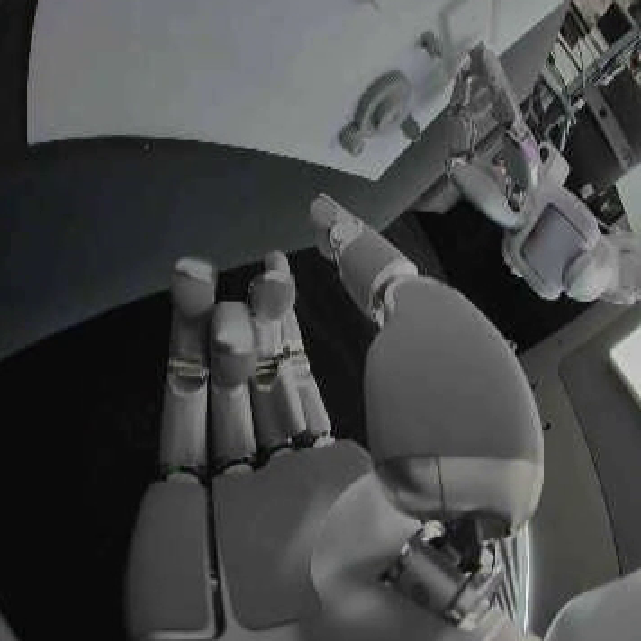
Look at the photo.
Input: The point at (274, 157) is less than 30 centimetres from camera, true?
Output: Yes
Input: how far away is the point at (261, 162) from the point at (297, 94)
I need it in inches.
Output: Roughly 2.3 inches
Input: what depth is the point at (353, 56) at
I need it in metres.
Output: Roughly 0.127 metres
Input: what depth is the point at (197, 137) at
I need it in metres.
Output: Roughly 0.117 metres
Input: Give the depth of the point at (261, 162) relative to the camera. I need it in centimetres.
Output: Roughly 17.9 centimetres
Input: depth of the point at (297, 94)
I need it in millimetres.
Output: Roughly 135 millimetres
